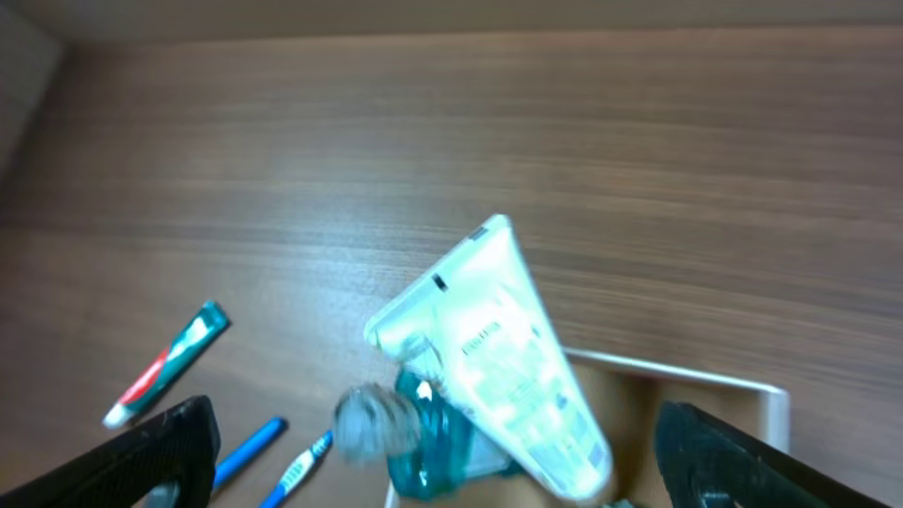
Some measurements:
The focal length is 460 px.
To nudge the blue-and-white toothbrush @ (302, 464) with the gripper, which way should the gripper head, left or right, from the camera's view?
Answer: left
Where should a text box go to avoid covering the blue-and-white toothbrush @ (302, 464), left or right?
Answer: right
Scrolling through this picture from its lower end, which of the teal toothpaste tube @ (208, 323) or the blue-and-white toothbrush @ (302, 464) do you come across first?
Answer: the blue-and-white toothbrush
On a centred gripper, which side is a bumper pad against the teal toothpaste tube @ (208, 323) least needed, left or right?
Answer: right
